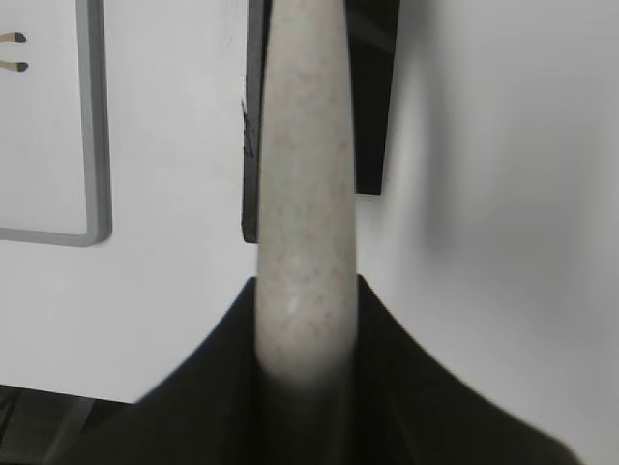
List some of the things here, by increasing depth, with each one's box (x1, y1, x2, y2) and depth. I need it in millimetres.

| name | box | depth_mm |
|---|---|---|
| wooden matchstick | [0, 32, 27, 43] | 269 |
| wooden matchstick | [0, 61, 29, 73] | 273 |

